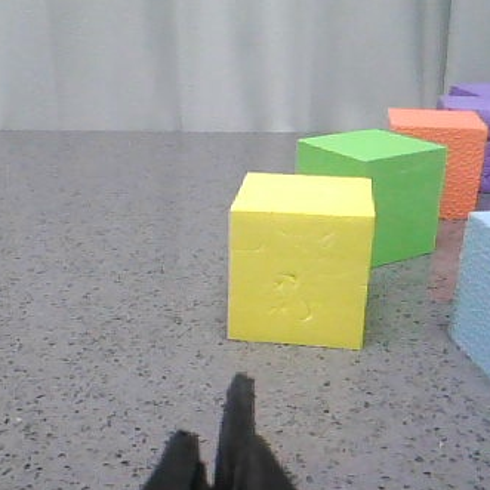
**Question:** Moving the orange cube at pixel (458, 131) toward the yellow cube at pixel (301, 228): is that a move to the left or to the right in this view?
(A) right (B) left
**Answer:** B

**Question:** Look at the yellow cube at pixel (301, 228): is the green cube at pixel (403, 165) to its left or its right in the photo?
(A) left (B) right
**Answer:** B

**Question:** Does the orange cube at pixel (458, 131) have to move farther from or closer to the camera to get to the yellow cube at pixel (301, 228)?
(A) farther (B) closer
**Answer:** B

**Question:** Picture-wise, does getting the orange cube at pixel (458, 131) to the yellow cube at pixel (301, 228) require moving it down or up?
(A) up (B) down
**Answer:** B

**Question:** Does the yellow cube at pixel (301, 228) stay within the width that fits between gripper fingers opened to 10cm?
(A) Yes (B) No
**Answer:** A

